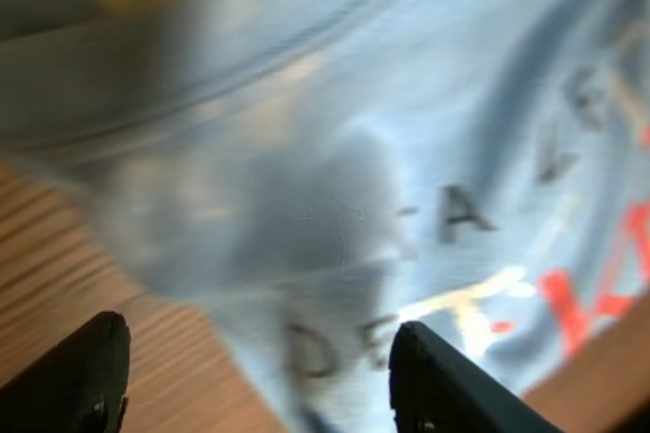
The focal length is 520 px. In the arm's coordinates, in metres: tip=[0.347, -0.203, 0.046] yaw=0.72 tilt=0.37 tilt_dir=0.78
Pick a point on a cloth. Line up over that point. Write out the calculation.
Cloth: pixel (384, 136)
Where the gripper would land: (188, 202)
Gap right in the image ~ 0.059 m
Gap up in the image ~ 0.012 m
Image right, in the arm's axes = (cos(yaw), sin(yaw)) = (cos(0.72), sin(0.72)) = (0.752, 0.659)
Image up, in the arm's axes = (-sin(yaw), cos(yaw)) = (-0.659, 0.752)
Move = gap right * image right + gap up * image up = 0.059 * (0.752, 0.659) + 0.012 * (-0.659, 0.752) = (0.036, 0.048) m
Goal = tip + move = (0.347, -0.203) + (0.036, 0.048) = (0.383, -0.155) m
Length of the move = sqrt(0.036**2 + 0.048**2) = 0.060 m
Lined up to begin with (within 0.02 m)? 0.060 >= 0.02, so no
